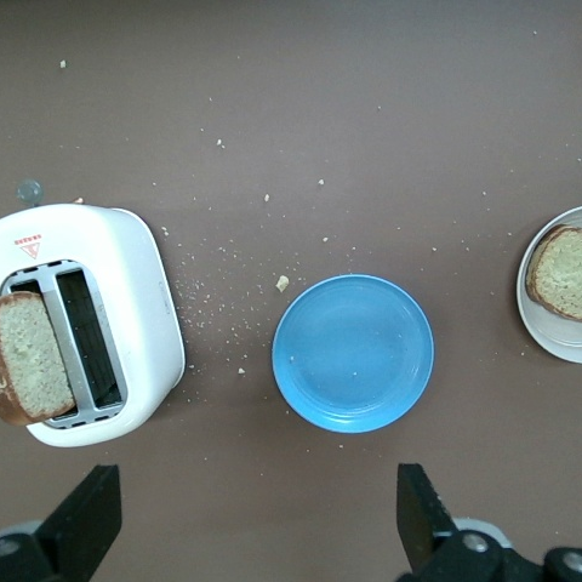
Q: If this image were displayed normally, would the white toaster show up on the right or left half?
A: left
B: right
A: A: left
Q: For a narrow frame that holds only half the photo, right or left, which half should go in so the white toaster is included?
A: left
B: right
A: A: left
